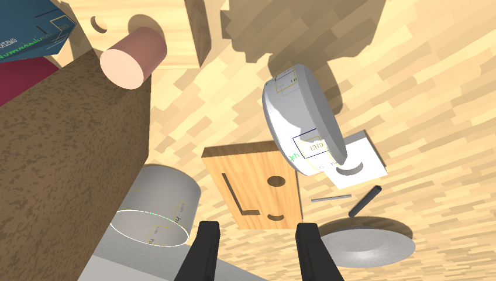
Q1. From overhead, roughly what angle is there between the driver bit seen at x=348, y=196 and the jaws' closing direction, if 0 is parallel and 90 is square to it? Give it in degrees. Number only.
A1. 23

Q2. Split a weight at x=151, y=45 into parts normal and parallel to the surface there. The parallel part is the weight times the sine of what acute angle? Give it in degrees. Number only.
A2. 90

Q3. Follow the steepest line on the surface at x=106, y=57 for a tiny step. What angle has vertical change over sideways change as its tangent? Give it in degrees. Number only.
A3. 0

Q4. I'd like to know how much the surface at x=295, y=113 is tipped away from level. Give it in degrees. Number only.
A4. 45

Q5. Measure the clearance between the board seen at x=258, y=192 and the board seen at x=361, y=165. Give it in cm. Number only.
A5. 2.1

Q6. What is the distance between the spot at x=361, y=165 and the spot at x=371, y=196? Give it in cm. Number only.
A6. 6.9

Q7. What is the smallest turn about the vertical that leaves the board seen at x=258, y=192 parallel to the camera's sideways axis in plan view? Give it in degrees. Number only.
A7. 77

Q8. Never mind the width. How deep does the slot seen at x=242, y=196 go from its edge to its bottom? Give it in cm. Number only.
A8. 0.9

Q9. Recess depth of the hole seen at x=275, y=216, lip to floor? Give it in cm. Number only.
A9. 0.8

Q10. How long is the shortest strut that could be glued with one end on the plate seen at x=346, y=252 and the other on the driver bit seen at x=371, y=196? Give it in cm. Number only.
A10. 1.7

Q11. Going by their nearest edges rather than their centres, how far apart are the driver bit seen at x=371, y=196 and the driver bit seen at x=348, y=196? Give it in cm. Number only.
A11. 1.7

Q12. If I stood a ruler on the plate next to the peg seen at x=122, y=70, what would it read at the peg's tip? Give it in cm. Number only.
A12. 3.8

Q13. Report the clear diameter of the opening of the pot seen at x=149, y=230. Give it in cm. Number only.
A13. 10.3

